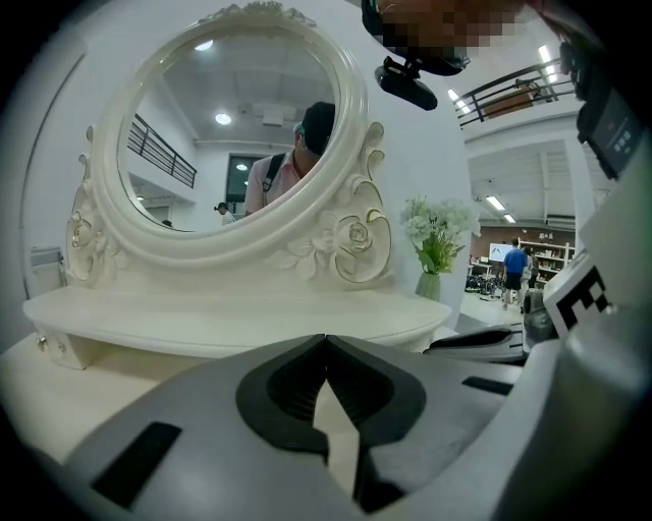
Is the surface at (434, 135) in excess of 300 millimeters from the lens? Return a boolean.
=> True
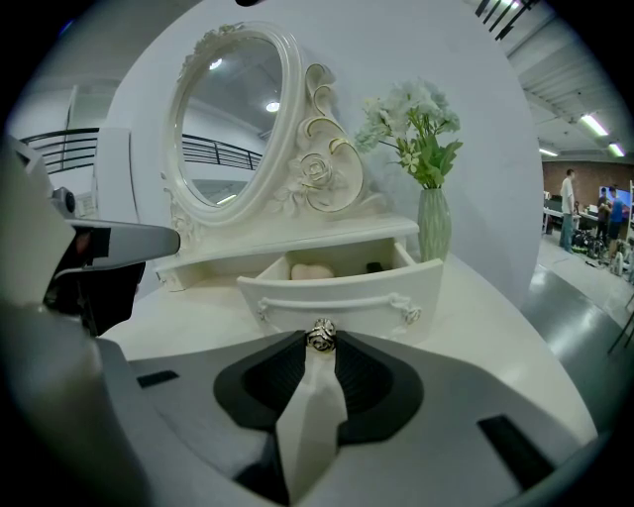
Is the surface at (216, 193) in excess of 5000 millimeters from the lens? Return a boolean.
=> False
